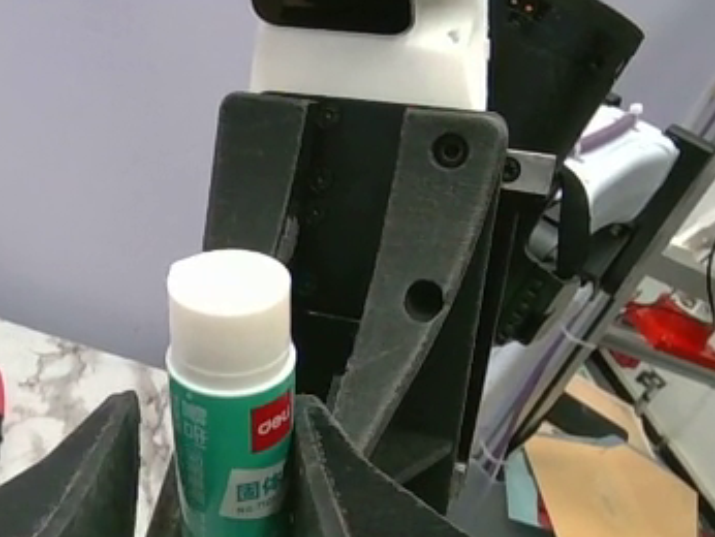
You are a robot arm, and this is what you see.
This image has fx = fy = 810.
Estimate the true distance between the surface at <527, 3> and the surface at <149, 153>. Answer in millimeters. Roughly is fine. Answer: Straight line: 546mm.
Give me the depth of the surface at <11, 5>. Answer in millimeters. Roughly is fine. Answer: That's 658mm.
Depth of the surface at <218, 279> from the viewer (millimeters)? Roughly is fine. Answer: Roughly 119mm.
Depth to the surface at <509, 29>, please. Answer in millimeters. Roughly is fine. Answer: Around 247mm.
